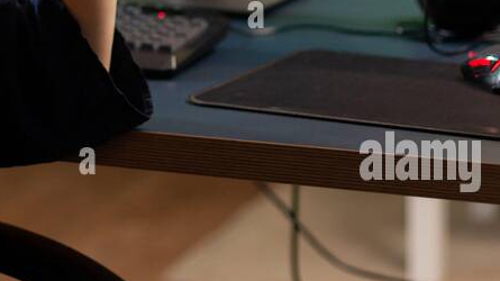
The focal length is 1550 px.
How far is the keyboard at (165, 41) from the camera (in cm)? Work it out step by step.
Opposite edges: (117, 18), (226, 33)
Actual size: about 11.8 cm
Size in pixels = sqrt((226 - 117)^2 + (33 - 18)^2) = 110 px
Distance = focal length * actual size / size in pixels = 1550 * 11.8 / 110 = 166.3 cm
